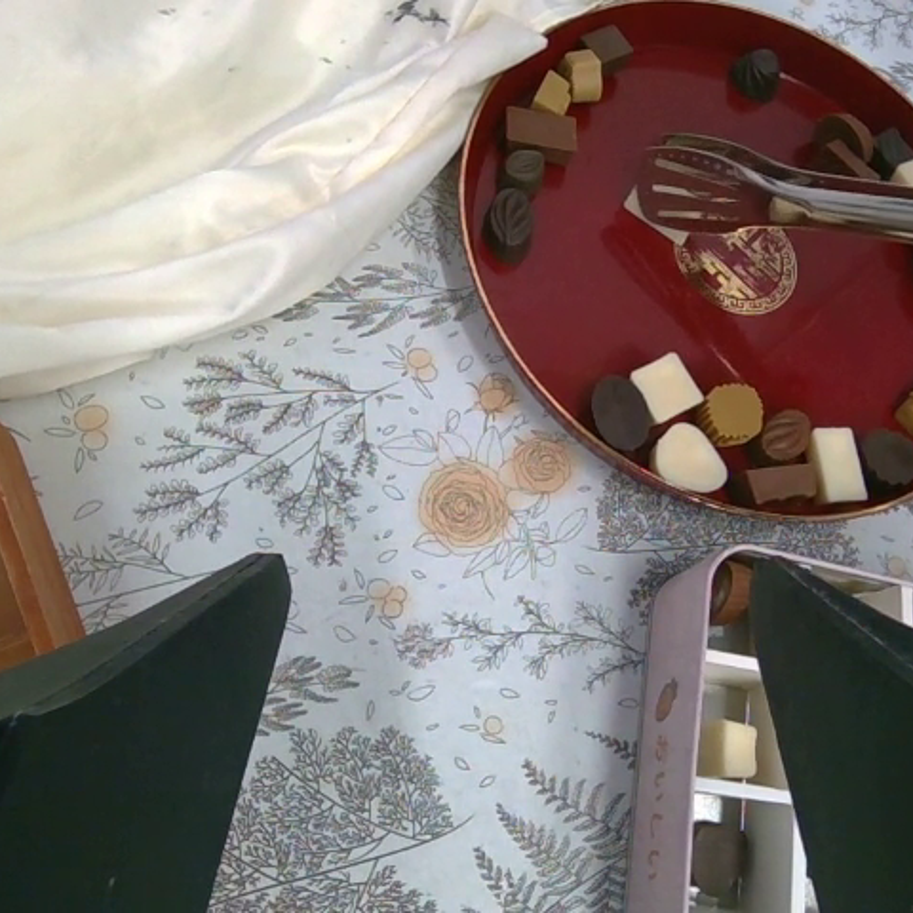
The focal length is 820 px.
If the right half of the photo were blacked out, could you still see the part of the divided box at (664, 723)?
no
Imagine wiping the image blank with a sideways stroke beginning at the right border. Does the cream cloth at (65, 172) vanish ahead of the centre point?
no
